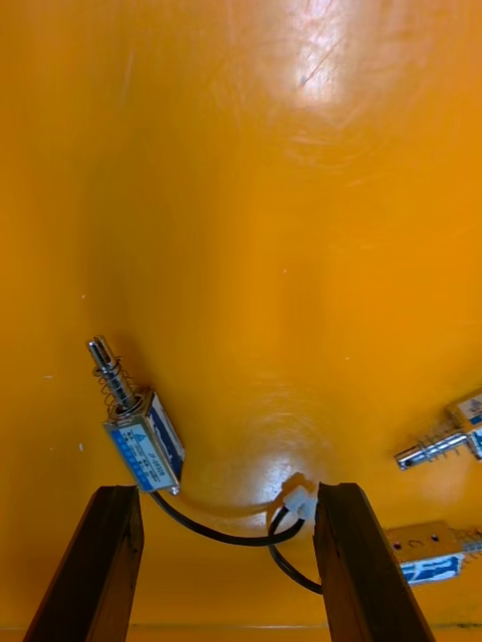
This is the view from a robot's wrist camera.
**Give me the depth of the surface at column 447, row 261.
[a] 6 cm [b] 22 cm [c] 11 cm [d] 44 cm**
[c] 11 cm

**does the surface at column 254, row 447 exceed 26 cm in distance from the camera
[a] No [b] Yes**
[a] No

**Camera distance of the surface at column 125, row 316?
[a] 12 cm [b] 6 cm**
[a] 12 cm

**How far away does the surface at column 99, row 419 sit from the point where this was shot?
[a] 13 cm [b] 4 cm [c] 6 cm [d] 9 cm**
[a] 13 cm

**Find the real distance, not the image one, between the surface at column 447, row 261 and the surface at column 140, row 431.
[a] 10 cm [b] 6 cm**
[a] 10 cm

